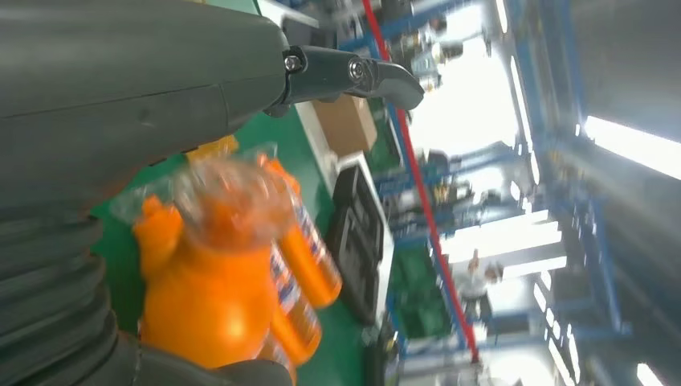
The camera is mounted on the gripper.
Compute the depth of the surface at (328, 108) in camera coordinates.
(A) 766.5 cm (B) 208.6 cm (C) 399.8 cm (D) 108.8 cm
D
